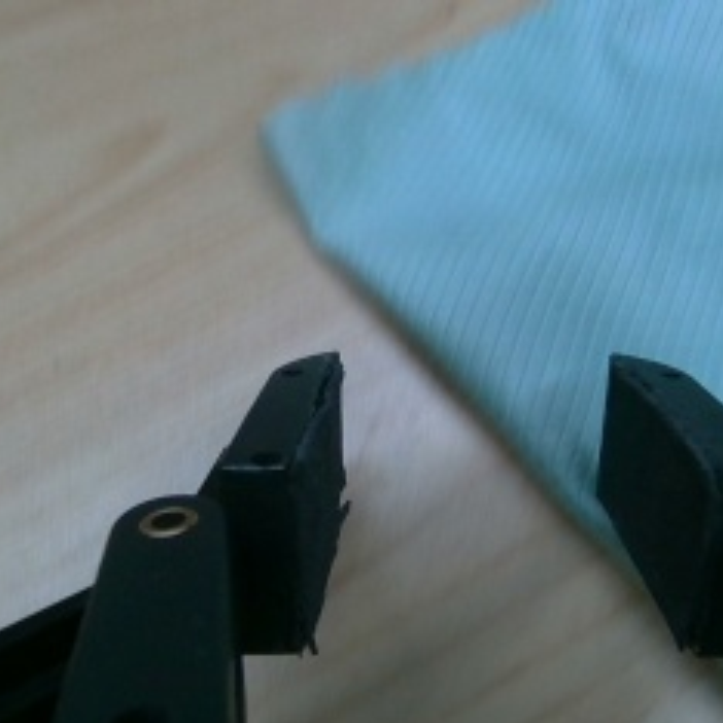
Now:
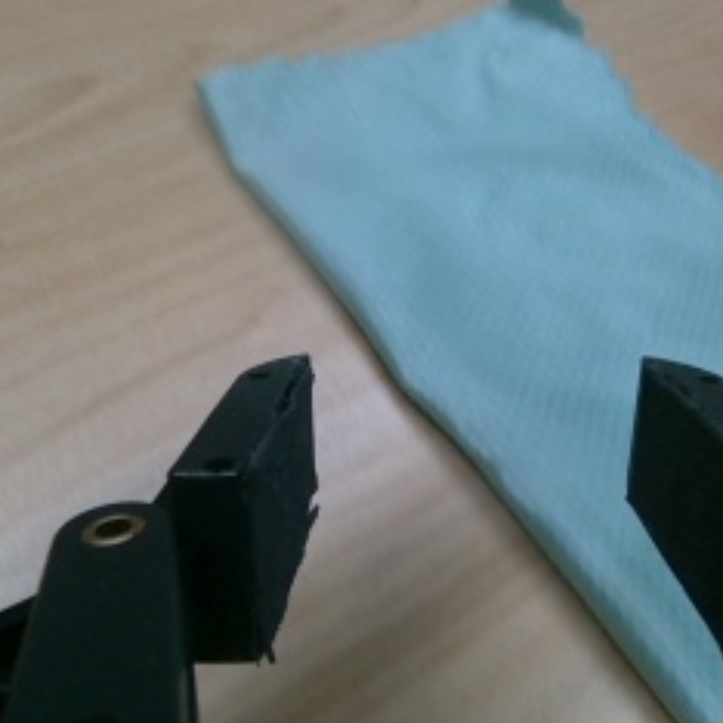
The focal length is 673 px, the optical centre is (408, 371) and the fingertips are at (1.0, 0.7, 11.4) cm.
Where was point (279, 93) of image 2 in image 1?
[362, 126]
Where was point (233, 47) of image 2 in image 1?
[325, 67]
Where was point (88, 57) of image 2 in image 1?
[155, 98]
